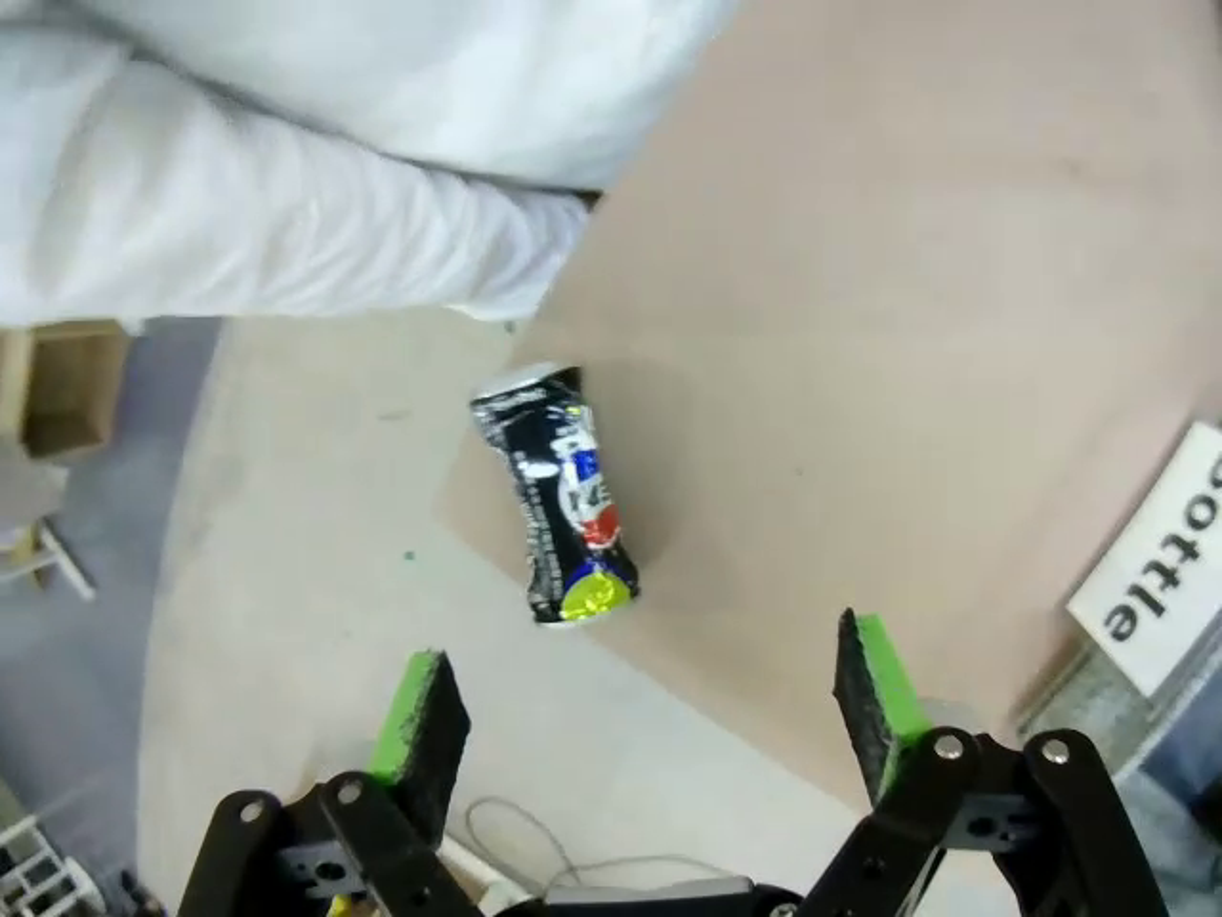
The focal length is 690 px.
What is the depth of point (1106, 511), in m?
0.262
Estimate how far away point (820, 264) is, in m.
0.284
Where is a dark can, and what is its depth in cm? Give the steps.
Position in the image: (531, 415)
Opposite edges: (520, 371), (593, 618)
Size in the image = sqrt((593 - 520)^2 + (618 - 371)^2) = 258 px
Real size: about 10.8 cm
Depth = focal length * real size / size in the image = 690 * 10.8 / 258 = 28.9 cm
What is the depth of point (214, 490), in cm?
163.7
